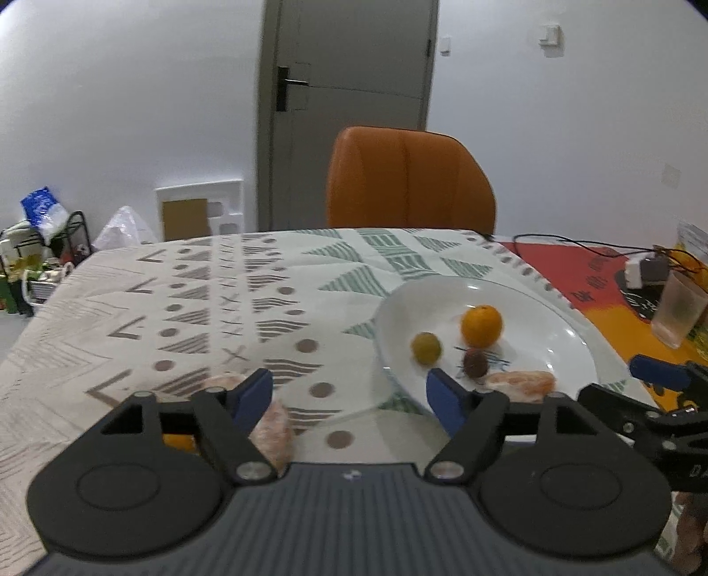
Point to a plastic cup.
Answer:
(677, 310)

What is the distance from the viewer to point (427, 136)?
2.610 ft

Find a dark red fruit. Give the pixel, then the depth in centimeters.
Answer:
(475, 363), 24.8 centimeters

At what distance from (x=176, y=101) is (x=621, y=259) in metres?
1.82

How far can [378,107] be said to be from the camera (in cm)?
149.6

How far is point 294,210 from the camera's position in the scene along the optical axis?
1.68m

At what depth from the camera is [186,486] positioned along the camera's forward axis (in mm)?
50

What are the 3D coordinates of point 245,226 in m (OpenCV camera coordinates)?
(-0.550, -0.360, 1.632)

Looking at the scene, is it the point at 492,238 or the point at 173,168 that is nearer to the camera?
the point at 492,238

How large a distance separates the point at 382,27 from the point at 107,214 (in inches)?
68.18

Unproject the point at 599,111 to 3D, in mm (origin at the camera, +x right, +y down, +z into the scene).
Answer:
(727, -540, 641)

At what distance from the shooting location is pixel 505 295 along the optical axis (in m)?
0.32

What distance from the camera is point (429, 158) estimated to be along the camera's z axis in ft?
2.57

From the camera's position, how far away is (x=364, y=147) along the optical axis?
2.304 feet

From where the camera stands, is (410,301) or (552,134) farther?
(552,134)

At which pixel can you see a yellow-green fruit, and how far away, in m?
[425,348], 0.264 m

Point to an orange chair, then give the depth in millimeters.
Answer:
[409,177], 788 millimeters

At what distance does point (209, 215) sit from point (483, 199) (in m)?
1.31

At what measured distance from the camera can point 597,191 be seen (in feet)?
2.42

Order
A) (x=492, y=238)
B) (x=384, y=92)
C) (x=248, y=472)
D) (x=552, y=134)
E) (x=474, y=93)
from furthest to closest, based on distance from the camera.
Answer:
(x=384, y=92), (x=474, y=93), (x=552, y=134), (x=492, y=238), (x=248, y=472)

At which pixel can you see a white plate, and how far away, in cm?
(571, 341), 26.7 cm

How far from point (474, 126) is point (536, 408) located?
147.5 cm
